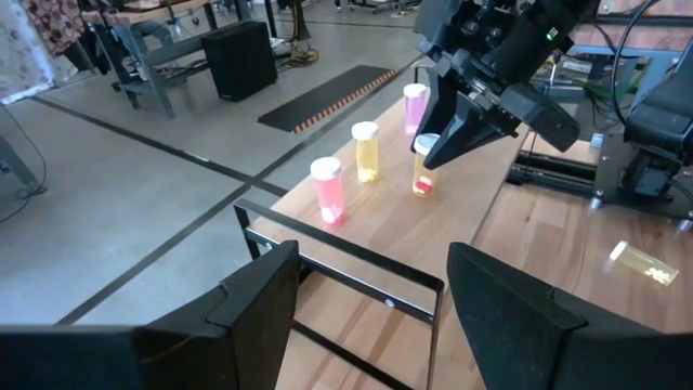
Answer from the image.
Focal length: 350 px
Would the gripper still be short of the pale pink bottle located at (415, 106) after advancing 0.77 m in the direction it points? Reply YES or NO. NO.
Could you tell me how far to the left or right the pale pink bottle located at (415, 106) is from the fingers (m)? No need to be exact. 0.07 m to the right, roughly.
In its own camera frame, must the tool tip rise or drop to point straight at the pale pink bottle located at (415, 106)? It's up.
